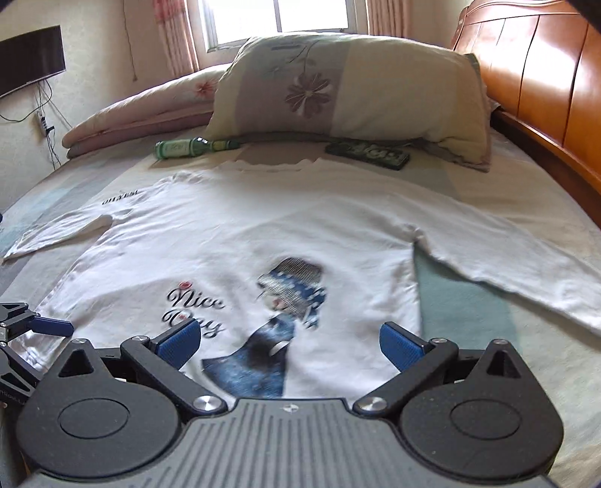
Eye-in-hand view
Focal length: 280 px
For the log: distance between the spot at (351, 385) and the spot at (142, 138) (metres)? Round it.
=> Best guess: 1.19 metres.
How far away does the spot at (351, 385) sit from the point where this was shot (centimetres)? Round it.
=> Its depth is about 18 centimetres.
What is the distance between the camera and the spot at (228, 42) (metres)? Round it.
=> The spot at (228, 42) sits about 2.07 metres away.
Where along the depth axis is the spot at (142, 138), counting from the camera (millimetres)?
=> Maybe 970 millimetres.
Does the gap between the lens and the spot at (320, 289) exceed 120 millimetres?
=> Yep.
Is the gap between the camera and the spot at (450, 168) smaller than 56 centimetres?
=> Yep.
